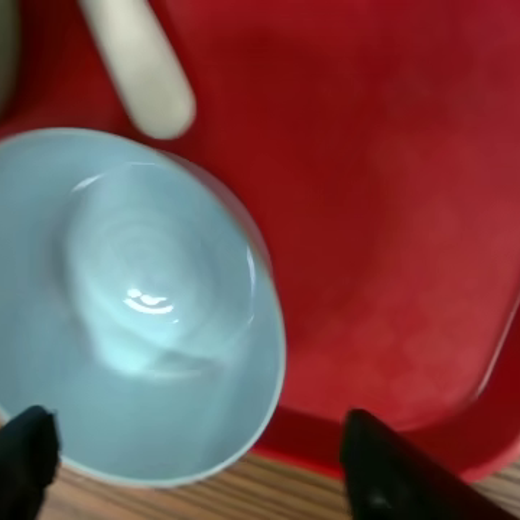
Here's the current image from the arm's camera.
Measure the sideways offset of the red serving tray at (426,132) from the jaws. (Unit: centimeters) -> Right 6.7 cm
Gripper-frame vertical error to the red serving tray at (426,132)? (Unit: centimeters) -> Up 4.8 cm
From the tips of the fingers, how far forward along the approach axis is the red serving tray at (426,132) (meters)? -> 0.068 m
